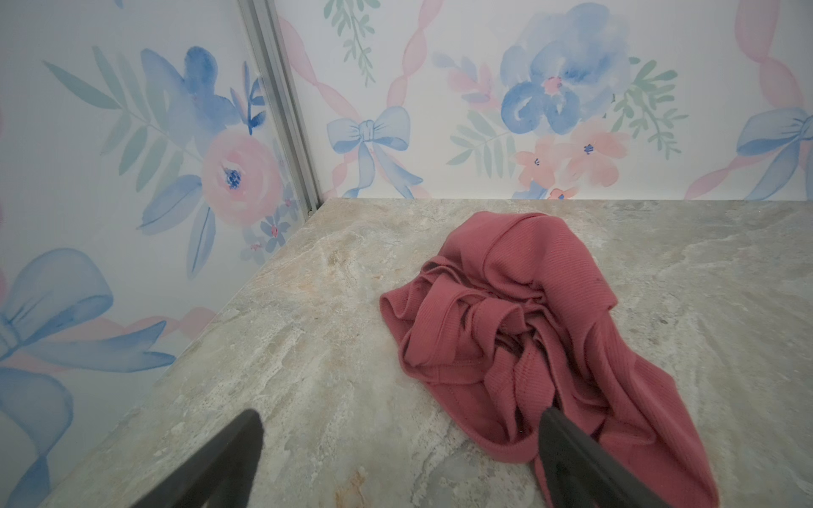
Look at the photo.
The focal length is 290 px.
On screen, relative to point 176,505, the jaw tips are higher.
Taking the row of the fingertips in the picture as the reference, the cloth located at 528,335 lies above it.
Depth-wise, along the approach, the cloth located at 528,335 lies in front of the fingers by 8.6 cm.
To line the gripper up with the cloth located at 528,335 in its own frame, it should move 8.6 cm to the right and 4.0 cm down.
